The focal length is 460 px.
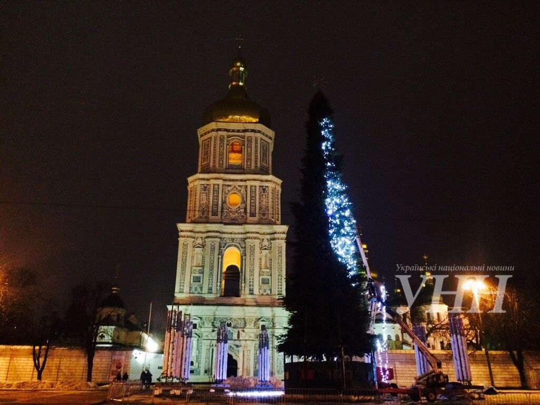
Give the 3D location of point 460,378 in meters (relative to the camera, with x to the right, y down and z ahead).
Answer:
(8.32, 7.68, 20.19)

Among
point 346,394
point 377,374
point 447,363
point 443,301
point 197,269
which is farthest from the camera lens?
point 443,301

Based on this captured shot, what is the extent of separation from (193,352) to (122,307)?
19422mm

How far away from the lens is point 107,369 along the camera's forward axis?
1298 inches

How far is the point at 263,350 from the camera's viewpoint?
90.8 ft

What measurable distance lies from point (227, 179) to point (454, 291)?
2330cm

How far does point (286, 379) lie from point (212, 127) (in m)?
27.5

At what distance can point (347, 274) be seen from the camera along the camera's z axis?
17.4 meters

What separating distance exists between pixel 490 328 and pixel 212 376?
66.8 feet

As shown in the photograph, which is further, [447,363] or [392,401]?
[447,363]

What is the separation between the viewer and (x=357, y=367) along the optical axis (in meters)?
16.3

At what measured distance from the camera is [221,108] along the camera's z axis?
137 feet

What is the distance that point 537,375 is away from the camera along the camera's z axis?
27.3 metres

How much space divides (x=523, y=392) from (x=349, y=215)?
11489mm

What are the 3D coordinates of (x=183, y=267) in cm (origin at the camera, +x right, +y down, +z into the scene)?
(-667, 501, 3556)

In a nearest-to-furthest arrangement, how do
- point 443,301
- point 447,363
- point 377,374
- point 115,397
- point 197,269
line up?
point 115,397
point 377,374
point 447,363
point 197,269
point 443,301

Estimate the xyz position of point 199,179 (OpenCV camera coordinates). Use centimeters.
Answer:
(-591, -191, 3856)

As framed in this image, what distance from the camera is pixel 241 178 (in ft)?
126

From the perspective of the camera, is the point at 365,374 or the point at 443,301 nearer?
the point at 365,374

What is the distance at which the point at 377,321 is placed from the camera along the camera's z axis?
56031 millimetres

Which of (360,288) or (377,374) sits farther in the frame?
(377,374)

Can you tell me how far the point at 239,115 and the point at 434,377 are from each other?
29.4 metres

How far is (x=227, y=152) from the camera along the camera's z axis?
39.9 meters
